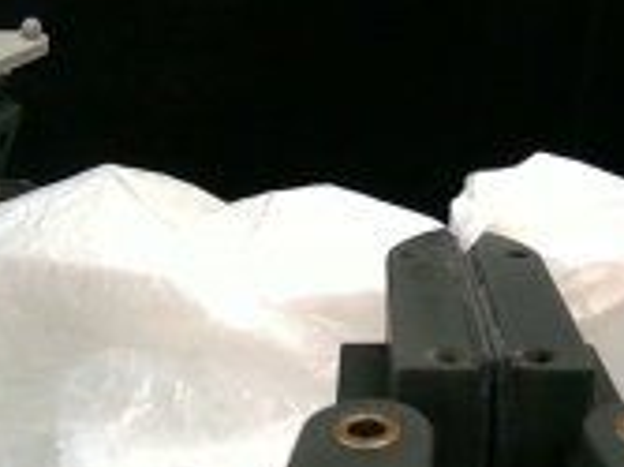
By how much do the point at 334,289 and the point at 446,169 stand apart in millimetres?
1375

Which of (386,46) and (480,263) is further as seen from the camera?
(386,46)

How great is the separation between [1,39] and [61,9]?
953 millimetres

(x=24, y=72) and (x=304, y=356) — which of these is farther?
(x=24, y=72)

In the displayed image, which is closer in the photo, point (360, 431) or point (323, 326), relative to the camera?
point (360, 431)

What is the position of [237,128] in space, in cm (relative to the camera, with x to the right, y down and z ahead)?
(-11.4, -16.4, 130.1)

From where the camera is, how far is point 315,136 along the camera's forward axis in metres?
1.363

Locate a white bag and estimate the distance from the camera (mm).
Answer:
(211, 367), 141 mm

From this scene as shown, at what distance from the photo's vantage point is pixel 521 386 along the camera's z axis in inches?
3.02

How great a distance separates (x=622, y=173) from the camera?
1499 mm

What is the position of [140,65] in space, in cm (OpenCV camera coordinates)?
(-24.4, -24.2, 120.3)

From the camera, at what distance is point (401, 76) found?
4.535ft

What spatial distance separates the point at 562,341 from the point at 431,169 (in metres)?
1.416

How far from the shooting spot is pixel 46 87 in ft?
3.816

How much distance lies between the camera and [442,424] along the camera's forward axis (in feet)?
0.259

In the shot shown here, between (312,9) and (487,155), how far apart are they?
1.492ft

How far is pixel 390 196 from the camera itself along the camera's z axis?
1.467 metres

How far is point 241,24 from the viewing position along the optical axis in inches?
48.79
